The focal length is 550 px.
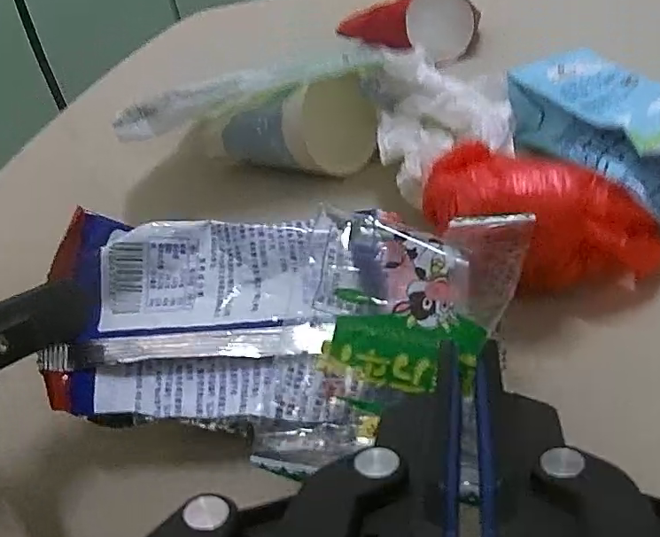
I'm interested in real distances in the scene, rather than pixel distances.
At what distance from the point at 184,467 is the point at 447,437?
0.364 feet

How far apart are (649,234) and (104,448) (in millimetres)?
210

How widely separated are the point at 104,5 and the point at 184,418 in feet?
5.235

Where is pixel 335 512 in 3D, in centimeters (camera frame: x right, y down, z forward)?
(-0.1, 3.5, 7.2)

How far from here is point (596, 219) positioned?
15.1 centimetres

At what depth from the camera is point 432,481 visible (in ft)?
0.263

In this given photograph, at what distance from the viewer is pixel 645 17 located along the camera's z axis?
0.983ft

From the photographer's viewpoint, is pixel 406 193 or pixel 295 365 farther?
pixel 406 193

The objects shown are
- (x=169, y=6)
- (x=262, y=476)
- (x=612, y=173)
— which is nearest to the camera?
(x=262, y=476)

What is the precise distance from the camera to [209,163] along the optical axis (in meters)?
0.307

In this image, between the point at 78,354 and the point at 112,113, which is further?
the point at 112,113

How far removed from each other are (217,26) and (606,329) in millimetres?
505

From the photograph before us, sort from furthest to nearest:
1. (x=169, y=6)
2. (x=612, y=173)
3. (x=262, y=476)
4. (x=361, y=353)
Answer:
(x=169, y=6)
(x=612, y=173)
(x=262, y=476)
(x=361, y=353)

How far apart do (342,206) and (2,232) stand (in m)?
0.263

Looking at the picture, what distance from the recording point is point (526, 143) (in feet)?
0.749

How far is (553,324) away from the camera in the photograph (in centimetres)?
16.5

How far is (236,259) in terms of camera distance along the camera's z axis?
0.601ft

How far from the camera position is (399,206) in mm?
230

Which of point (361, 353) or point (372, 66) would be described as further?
point (372, 66)

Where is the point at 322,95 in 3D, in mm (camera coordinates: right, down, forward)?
(-5, -76, 233)

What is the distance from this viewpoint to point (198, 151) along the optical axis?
323mm

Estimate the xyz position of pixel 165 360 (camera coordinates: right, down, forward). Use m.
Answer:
(-0.055, 0.030, 0.170)
